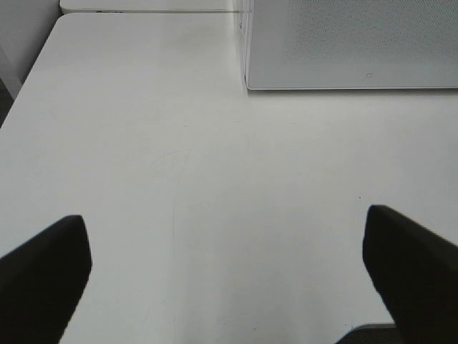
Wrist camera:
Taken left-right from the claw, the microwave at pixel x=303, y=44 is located 106mm to the right.
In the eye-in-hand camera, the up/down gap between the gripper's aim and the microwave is 43mm up.
